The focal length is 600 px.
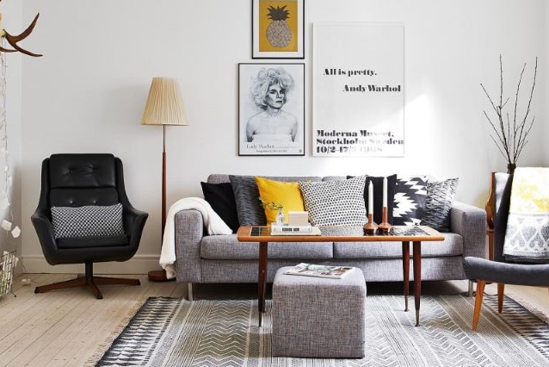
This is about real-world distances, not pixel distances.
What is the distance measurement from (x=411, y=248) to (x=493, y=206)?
601mm

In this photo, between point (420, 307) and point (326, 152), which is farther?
point (326, 152)

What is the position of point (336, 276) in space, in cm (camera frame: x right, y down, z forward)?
(31, 46, 292)

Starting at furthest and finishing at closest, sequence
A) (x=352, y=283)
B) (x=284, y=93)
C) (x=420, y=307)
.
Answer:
(x=284, y=93), (x=420, y=307), (x=352, y=283)

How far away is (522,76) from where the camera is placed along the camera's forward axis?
4738mm

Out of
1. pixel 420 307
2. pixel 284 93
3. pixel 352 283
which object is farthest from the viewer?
pixel 284 93

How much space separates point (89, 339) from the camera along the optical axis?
10.5ft

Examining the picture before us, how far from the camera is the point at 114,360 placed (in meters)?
2.88

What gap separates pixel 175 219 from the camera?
3.92 meters

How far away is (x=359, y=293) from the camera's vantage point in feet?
9.30

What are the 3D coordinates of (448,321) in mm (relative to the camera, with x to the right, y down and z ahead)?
(1014, 804, 3445)

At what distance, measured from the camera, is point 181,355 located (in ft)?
9.64

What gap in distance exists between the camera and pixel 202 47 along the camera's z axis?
15.6 ft

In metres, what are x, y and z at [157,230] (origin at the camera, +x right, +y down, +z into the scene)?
(-0.94, 0.38, 4.87)

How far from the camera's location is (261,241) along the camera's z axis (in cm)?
328

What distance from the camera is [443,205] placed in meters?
4.19

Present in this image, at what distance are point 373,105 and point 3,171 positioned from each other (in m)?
2.86

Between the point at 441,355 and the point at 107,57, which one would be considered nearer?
the point at 441,355

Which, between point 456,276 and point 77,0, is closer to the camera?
point 456,276

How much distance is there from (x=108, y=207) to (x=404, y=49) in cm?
259

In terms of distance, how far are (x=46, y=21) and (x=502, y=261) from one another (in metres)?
3.84

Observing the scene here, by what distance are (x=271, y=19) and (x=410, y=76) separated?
1.20 meters

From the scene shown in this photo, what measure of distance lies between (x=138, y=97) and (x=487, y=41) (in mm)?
2845
